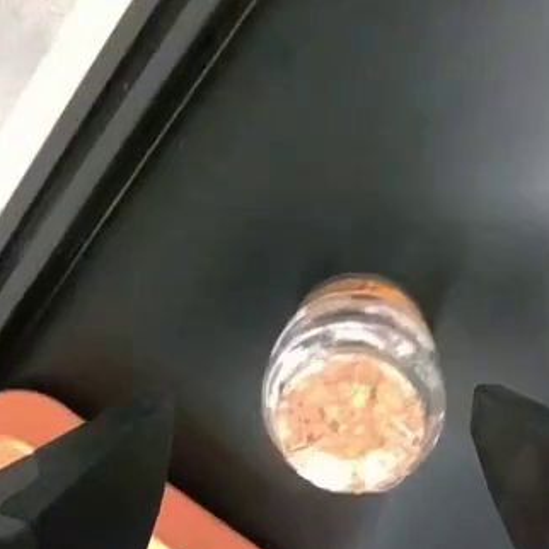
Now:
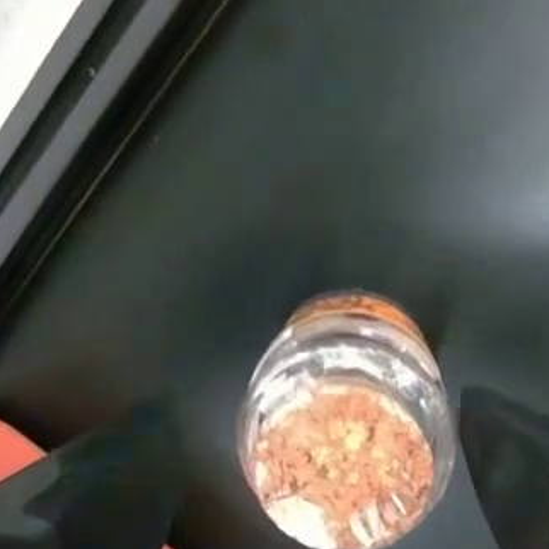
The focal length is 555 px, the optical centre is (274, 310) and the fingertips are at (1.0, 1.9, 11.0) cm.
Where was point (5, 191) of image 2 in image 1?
[52, 194]
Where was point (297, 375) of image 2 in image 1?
[311, 347]
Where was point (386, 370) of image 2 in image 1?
[386, 342]
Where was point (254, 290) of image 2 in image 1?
[271, 274]
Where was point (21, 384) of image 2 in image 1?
[63, 363]
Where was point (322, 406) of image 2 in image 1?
[332, 371]
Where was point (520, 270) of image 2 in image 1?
[504, 254]
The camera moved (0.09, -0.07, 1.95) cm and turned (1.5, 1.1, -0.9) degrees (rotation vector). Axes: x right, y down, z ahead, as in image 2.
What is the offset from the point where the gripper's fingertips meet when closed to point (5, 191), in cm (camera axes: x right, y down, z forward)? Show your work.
Same point in image 1: (52, 194)
Lens distortion: small
With the camera's turn undone = (52, 194) rotated by (-1.5, -1.1, 0.9) degrees = (42, 205)
Disparity in x = 42 - 5 = 37 px
Pixels from centre = 42 - 274 = -232 px
Depth = (focal length × move right - pixels from centre × move ahead) / disparity = (555 × 0.09 - (-232) × 1.95) / 37 = (49.95 - (-452.4)) / 37 = 502.35 / 37 = 13.6 cm
Right of the camera = (x - centre x) × depth / focal length = (5 - 274) × 13.6 / 555 = -6.6 cm
Down from the camera = (y - centre y) × depth / focal length = (191 - 310) × 13.6 / 555 = -2.9 cm
Offset = (right, down, depth) - fingertips = (-6.6, -2.9, 13.6) - (1.0, 1.9, 11.0) = (-7.6, -4.8, 2.6) cm
Is that point where the fingertips would close? no
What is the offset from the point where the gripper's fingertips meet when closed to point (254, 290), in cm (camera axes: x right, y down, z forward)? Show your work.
Same point in image 1: (271, 274)
Lens distortion: small
With the camera's turn undone = (271, 274) rotated by (-1.5, -1.1, 0.9) degrees = (261, 288)
Disparity in x = 261 - 254 = 7 px, too small to triangulate
Depth ≈ 14.6 cm
Right of the camera = (x - centre x) × depth / focal length = (254 - 274) × 14.6 / 555 = -0.5 cm
Down from the camera = (y - centre y) × depth / focal length = (290 - 310) × 14.6 / 555 = -0.5 cm
Offset = (right, down, depth) - fingertips = (-0.5, -0.5, 14.6) - (1.0, 1.9, 11.0) = (-1.5, -2.4, 3.6) cm
Is that point where the fingertips would close? no
